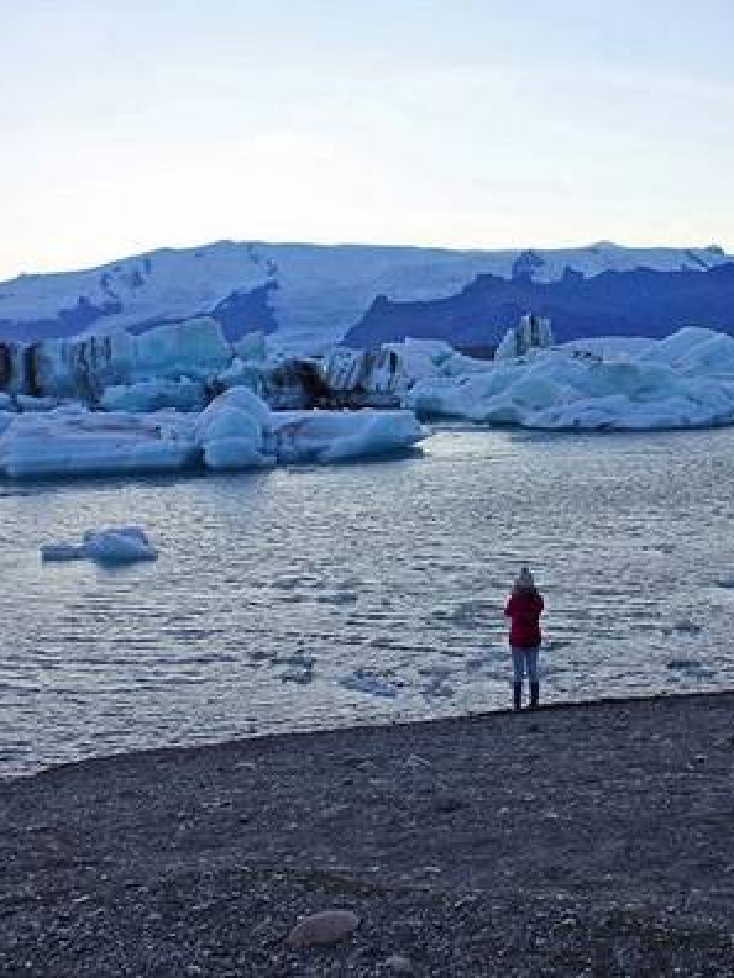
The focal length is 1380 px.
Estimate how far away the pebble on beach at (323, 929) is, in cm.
462.1
